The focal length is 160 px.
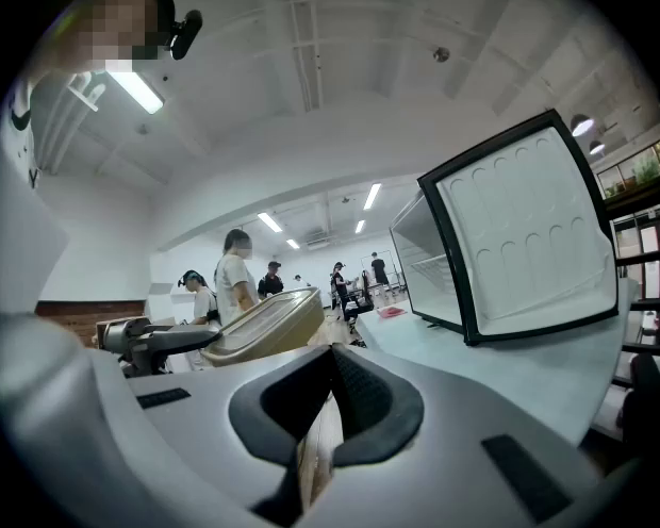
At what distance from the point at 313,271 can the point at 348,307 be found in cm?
176.9

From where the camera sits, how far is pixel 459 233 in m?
0.310

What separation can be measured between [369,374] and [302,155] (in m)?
2.090

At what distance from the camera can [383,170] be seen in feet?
5.595

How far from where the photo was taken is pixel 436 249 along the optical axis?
718mm

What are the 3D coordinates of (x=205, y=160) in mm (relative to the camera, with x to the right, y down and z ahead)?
(-1666, -1387, 1628)

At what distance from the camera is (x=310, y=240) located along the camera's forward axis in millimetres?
4418

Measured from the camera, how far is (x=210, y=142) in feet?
5.283

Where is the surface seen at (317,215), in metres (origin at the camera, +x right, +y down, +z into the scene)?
(-0.324, -1.272, 4.118)

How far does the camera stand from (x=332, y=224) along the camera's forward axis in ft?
14.090

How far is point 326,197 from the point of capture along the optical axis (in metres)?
3.622

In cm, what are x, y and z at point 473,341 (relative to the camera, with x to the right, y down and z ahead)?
(36.4, 19.8, 30.3)

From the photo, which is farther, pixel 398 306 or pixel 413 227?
pixel 398 306

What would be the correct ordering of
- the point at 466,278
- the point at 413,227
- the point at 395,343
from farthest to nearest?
1. the point at 413,227
2. the point at 395,343
3. the point at 466,278

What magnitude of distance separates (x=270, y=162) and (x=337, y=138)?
0.854m

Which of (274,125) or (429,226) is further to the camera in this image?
(274,125)

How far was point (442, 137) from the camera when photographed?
167.1 centimetres

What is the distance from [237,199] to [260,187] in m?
0.297

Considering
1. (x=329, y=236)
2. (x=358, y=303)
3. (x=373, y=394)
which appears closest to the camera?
(x=373, y=394)

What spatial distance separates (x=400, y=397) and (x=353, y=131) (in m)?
2.380

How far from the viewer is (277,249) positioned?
14.524 ft

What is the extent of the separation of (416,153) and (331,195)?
7.170 ft

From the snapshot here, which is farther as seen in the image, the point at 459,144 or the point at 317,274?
the point at 317,274
